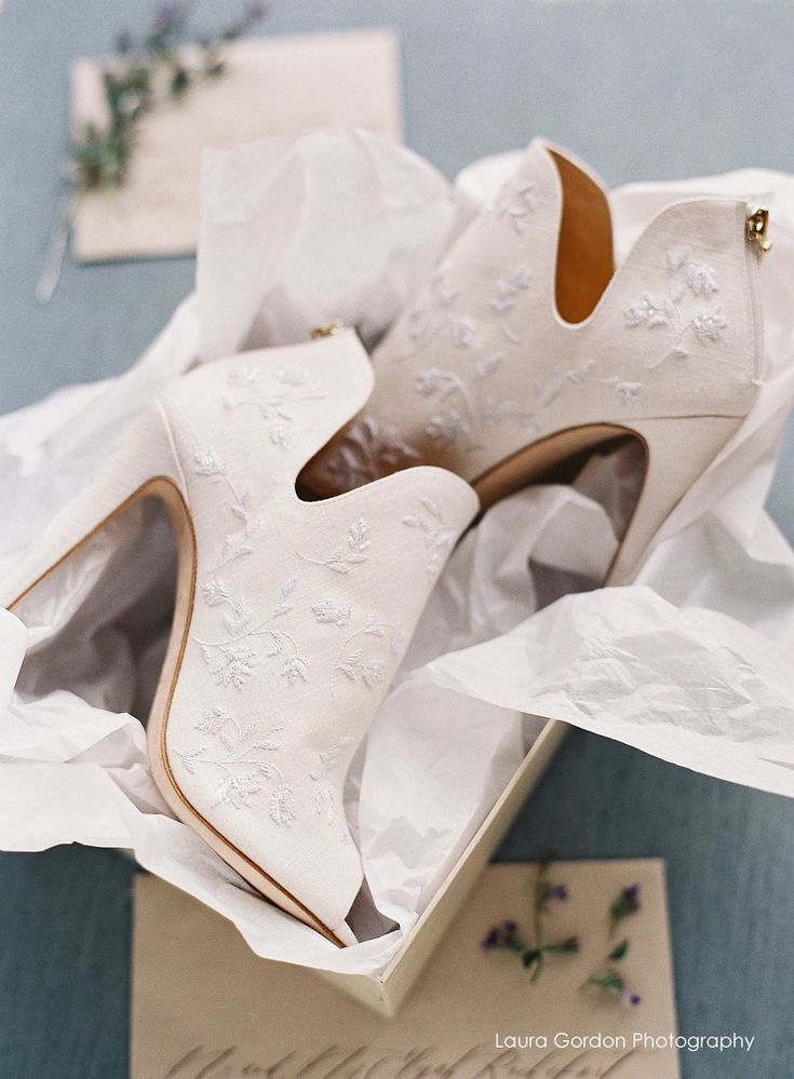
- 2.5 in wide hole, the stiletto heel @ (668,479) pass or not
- Yep
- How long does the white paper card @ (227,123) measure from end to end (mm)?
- Approx. 171 mm
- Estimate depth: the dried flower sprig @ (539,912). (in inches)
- Approx. 24.4 in
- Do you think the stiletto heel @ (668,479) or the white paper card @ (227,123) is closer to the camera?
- The stiletto heel
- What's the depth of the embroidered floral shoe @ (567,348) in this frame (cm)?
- Approx. 58.3 cm
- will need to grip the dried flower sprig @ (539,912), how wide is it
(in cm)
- Approx. 3.3 cm
